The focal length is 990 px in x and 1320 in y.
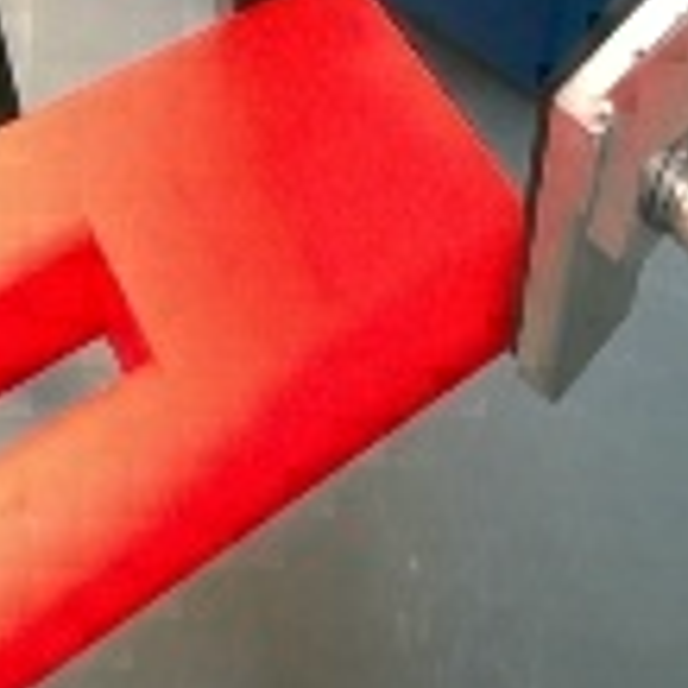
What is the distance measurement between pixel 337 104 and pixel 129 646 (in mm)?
101

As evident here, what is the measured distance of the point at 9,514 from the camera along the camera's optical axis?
0.116 metres

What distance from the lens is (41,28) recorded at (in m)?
0.283

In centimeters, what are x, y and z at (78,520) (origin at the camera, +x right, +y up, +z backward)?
(-3.1, -1.6, -11.7)

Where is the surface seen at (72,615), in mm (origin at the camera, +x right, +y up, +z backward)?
(-32, -24, -116)

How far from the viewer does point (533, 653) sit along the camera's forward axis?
204mm

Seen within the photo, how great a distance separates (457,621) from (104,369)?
93 mm

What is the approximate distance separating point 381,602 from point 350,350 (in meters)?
0.089

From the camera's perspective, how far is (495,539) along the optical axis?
21.6 cm

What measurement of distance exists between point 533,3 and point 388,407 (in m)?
0.150

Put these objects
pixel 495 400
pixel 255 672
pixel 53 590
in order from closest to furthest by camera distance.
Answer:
pixel 53 590 < pixel 255 672 < pixel 495 400

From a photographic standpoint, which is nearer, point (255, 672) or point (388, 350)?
point (388, 350)

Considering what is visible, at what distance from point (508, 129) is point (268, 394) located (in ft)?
0.531

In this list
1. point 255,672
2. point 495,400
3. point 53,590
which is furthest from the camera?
point 495,400

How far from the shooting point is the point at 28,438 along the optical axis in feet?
0.403

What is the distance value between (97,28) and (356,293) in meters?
0.177

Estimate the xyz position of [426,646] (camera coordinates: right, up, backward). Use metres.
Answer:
(0.017, -0.047, -0.204)

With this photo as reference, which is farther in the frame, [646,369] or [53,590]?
[646,369]

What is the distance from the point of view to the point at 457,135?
147mm

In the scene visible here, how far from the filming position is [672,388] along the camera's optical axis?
234mm

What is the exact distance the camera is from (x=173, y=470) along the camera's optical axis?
121mm

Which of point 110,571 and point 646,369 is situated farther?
point 646,369

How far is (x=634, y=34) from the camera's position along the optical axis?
11.4 cm
